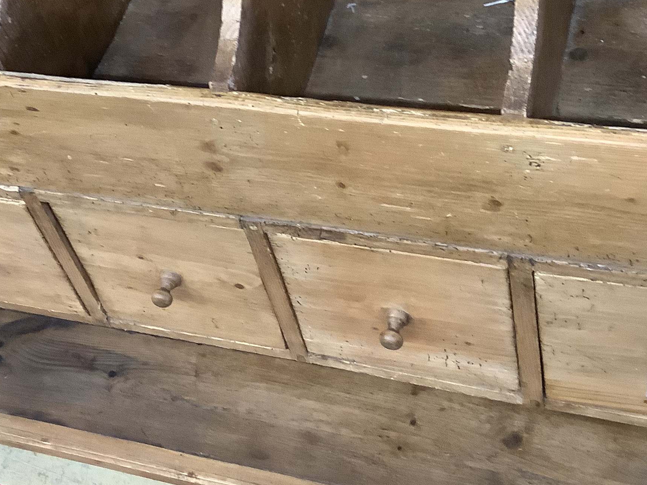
- What distance separates the pigeonhole compartment seen at (376, 3) from the spot at (450, 366)? In m, please. Number only.
= 0.339
- What distance separates the spot at (435, 361) from the spot at (592, 322)? In m, please. Number only.
= 0.155
- I want to know how far the pigeonhole compartment seen at (376, 3) is from the camera. In m, please. Number only.
= 1.167
- i need the depth for the spot at (435, 361)
In m, please. Number only.
= 1.012
